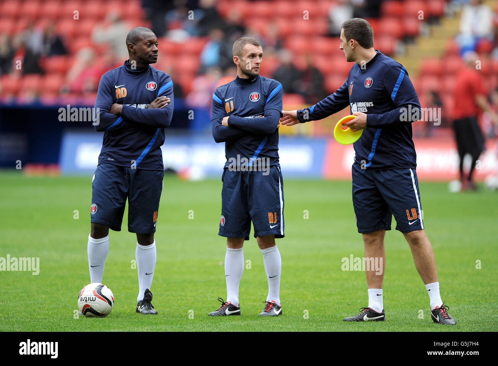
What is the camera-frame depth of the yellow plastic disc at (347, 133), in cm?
572.7
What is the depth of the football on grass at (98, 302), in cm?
573.8
